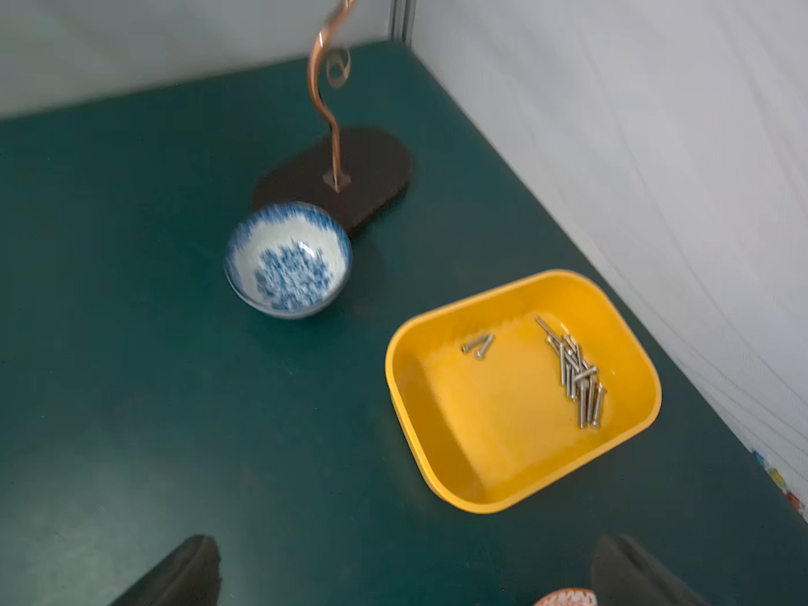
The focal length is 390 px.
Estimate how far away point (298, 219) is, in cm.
42.1
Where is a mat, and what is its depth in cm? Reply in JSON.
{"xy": [72, 299], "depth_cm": 39.5}
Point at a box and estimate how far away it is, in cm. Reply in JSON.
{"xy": [481, 432], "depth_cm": 40.3}
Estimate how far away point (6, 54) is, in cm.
46.1
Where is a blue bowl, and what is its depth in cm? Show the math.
Position in the image: (289, 259)
Edge pixels: (240, 298), (337, 223)
Span in pixels = √((337 − 240)² + (298 − 223)²) = 123 px
Real span ≈ 12.5 cm
Depth = focal length × real span / span in pixels = 390 × 12.5 / 123 = 39.6 cm
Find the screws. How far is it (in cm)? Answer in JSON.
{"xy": [579, 378], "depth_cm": 43.9}
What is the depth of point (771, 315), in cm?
37.9
